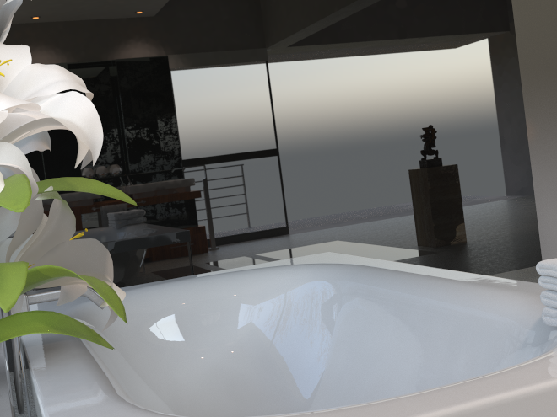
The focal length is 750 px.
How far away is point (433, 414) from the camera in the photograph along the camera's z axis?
1173 millimetres

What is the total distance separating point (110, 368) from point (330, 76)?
2.62 meters

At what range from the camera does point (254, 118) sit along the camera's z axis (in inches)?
172

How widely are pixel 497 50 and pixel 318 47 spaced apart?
51.5 inches

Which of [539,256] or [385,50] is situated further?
[539,256]

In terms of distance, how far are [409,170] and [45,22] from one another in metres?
2.36

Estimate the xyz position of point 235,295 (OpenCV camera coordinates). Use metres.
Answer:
(-0.17, 0.33, 2.90)

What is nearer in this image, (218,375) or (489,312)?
(489,312)

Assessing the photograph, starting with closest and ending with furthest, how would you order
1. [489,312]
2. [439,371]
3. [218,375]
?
1. [489,312]
2. [439,371]
3. [218,375]

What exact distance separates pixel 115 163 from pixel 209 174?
55 centimetres

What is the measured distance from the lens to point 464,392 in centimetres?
125

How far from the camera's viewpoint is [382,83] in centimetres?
469

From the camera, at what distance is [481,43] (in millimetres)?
4959

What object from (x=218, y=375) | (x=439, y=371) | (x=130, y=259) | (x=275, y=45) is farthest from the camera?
(x=275, y=45)

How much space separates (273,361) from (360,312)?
43 centimetres

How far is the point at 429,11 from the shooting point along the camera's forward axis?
481 centimetres

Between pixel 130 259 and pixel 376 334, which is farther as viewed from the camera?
pixel 130 259

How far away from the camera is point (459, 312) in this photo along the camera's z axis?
2091 millimetres

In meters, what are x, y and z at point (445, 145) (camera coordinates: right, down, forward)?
(1.07, -0.41, 4.86)

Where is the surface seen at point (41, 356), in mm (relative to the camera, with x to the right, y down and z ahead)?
(-599, 375, 1882)

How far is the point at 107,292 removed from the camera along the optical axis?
73 cm

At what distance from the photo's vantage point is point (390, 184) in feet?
15.5

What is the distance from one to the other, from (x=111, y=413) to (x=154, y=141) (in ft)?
9.59
